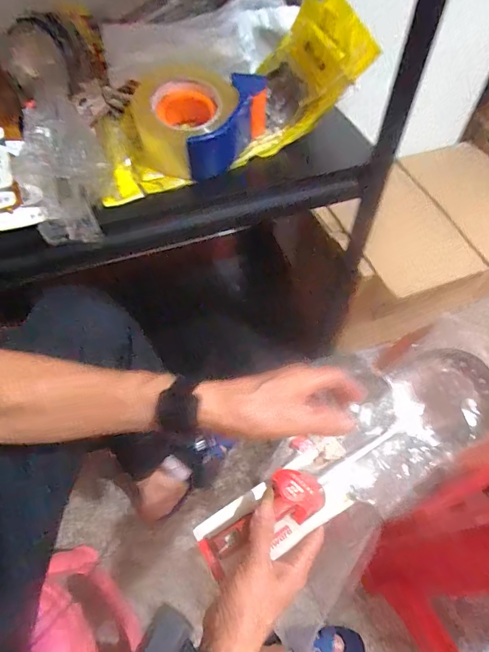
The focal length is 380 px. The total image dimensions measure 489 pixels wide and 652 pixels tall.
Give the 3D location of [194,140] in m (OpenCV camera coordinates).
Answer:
(-0.052, -0.204, 0.468)

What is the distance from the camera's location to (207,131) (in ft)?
1.512

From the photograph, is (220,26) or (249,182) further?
(220,26)

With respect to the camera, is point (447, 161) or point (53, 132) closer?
point (53, 132)

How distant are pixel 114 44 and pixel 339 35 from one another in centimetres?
30.1

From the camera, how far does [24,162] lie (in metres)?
0.456

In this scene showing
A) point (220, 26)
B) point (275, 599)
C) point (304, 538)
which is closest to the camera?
point (275, 599)

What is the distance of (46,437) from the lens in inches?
12.95

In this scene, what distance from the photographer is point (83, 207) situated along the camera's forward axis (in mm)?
438

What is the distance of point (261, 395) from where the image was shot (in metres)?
0.319

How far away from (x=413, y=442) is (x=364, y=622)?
45.5 centimetres

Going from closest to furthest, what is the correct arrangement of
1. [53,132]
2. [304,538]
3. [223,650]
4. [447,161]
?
[223,650], [304,538], [53,132], [447,161]

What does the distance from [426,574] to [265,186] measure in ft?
1.946

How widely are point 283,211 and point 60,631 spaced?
1.987 feet

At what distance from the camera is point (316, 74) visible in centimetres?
52.4

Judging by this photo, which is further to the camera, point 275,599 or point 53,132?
point 53,132

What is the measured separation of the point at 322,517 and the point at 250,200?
15.52 inches

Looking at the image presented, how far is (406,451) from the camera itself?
41.6 cm

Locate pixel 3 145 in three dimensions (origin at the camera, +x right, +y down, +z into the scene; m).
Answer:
(-0.269, -0.198, 0.488)

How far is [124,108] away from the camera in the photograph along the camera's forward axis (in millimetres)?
533

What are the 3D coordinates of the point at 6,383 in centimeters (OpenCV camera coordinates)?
(-18.5, 4.9, 31.3)

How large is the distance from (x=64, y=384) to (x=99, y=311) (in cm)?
21.2

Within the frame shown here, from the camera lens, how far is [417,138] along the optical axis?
0.821m
